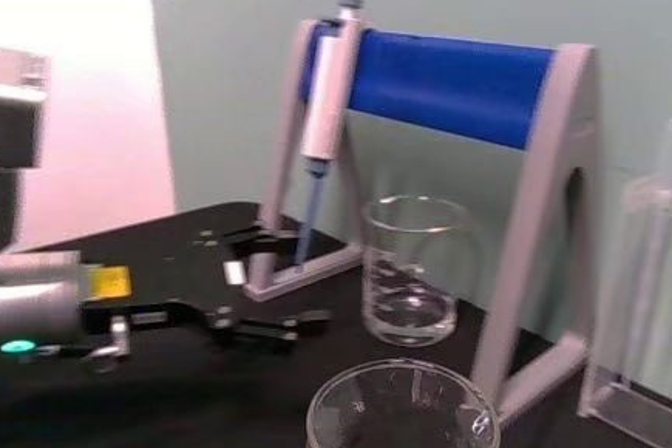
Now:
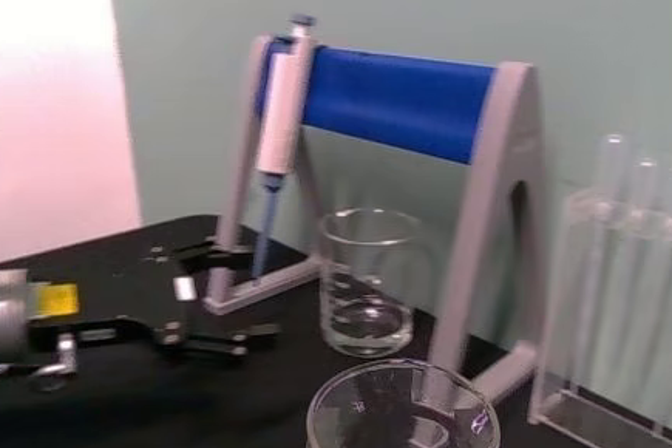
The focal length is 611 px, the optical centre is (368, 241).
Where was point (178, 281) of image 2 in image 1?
[228, 265]
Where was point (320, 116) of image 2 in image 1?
[367, 101]
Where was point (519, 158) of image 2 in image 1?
[577, 144]
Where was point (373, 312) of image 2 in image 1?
[415, 301]
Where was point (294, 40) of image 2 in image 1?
[341, 23]
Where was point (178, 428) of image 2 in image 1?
[224, 413]
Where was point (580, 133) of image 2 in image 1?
[638, 119]
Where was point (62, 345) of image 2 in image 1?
[115, 327]
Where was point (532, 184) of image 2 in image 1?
[588, 171]
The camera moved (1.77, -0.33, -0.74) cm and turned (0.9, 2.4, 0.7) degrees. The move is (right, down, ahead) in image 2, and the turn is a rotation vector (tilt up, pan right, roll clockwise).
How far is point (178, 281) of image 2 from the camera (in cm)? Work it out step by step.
Same point in image 1: (228, 265)
Lens distortion: small
Corrected for the turn = (228, 265) rotated by (-0.9, -2.4, -0.7) degrees = (201, 277)
Disparity in x = 201 - 178 = 23 px
Pixels from centre = 201 - 368 = -167 px
Depth = (focal length × move right - pixels from centre × move ahead) / disparity = (611 × 1.77 - (-167) × (-0.74)) / 23 = (1081.47 - 123.58) / 23 = 957.89 / 23 = 41.6 cm
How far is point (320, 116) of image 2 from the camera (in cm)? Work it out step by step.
Same point in image 1: (367, 101)
Lens distortion: small
Corrected for the turn = (367, 101) rotated by (-0.9, -2.4, -0.7) degrees = (340, 111)
Disparity in x = 340 - 320 = 20 px
Pixels from centre = 340 - 368 = -28 px
Depth = (focal length × move right - pixels from centre × move ahead) / disparity = (611 × 1.77 - (-28) × (-0.74)) / 20 = (1081.47 - 20.72) / 20 = 1060.75 / 20 = 53.0 cm
